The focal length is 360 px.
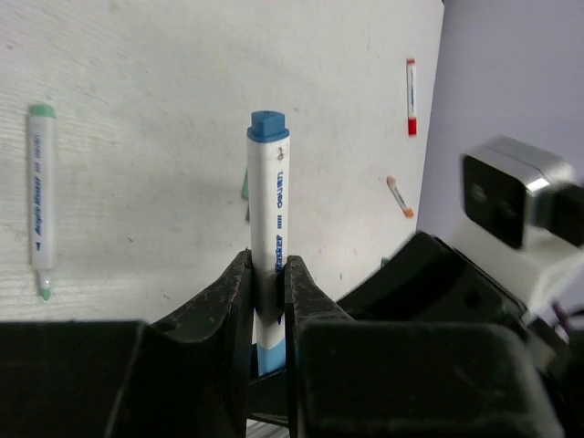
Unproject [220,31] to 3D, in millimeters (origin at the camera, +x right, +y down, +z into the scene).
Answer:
(-53, -156, 290)

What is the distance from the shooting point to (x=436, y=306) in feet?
0.53

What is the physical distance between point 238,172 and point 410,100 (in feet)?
1.33

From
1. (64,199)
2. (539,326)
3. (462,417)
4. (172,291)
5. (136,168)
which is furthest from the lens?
(172,291)

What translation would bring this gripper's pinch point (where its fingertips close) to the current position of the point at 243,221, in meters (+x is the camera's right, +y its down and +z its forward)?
(-0.034, -0.018, 0.189)

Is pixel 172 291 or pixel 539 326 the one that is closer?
pixel 539 326

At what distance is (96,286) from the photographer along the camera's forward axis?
0.785 ft

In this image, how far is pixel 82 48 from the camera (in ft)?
0.70

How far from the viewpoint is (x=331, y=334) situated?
3.4 centimetres

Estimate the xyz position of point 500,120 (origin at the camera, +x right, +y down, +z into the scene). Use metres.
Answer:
(0.402, -0.189, 0.662)

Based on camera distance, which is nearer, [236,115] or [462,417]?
[462,417]

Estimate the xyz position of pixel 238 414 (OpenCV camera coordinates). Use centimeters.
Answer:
(-0.9, 3.8, 7.1)

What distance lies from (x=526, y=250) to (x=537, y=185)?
0.03 metres

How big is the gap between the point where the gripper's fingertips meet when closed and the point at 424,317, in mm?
74

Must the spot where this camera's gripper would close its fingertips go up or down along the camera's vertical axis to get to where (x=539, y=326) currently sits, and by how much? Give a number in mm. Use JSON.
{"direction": "down", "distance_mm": 39}

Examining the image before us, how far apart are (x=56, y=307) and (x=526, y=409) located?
255 mm

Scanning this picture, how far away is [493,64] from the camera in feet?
2.20

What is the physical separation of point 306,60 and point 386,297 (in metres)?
0.29

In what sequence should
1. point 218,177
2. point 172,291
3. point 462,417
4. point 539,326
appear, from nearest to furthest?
point 462,417, point 539,326, point 172,291, point 218,177

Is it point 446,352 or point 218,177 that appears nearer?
point 446,352

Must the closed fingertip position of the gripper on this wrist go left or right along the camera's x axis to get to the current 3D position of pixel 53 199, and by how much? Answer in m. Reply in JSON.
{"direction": "left", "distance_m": 0.127}

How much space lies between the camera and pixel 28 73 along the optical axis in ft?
0.64

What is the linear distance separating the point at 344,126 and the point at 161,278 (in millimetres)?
297

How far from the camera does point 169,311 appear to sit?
0.29 metres

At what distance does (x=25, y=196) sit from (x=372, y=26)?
1.497 ft

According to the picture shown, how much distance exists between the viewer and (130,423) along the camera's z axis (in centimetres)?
3.2

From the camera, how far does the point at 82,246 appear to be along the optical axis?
22.9cm
